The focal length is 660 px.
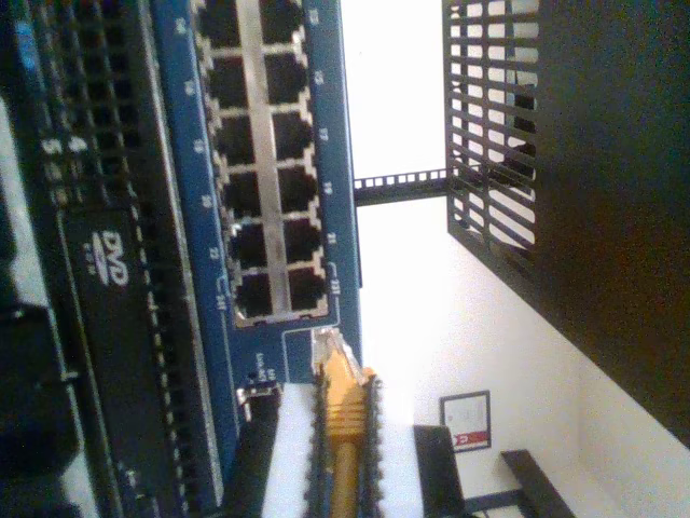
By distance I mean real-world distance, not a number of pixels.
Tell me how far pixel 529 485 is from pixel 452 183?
2.908m

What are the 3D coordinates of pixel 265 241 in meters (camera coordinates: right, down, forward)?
(-0.023, -0.004, 0.173)

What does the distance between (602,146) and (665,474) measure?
2.695m

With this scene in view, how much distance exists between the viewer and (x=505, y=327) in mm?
2910

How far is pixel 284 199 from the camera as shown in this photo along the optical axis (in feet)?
0.559

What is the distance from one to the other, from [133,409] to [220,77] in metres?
0.086

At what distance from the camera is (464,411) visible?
3.041m

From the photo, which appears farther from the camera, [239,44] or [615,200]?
[615,200]

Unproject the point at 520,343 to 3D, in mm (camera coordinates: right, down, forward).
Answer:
(750, 389, 2952)

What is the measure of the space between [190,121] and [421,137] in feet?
6.979

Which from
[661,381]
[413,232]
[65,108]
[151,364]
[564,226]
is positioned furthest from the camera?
[413,232]

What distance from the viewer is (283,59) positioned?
0.160 metres

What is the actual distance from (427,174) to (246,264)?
2.490ft

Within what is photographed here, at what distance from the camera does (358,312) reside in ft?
0.605

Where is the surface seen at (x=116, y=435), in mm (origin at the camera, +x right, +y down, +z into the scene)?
(-61, 46, 170)

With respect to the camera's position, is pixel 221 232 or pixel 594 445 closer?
pixel 221 232

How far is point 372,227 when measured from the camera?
265.5 centimetres

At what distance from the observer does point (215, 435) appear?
18.4 centimetres

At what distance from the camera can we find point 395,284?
9.017 ft

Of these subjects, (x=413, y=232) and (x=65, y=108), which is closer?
(x=65, y=108)

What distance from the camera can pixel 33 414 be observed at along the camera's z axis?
0.537 ft

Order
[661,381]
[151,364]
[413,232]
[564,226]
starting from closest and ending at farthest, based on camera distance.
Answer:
[151,364] < [661,381] < [564,226] < [413,232]

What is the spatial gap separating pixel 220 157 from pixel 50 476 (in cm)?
9.1
